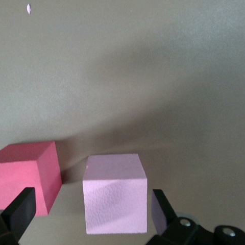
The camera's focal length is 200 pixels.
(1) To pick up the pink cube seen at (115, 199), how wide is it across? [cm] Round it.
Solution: 6
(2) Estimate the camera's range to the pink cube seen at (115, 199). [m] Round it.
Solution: 0.19
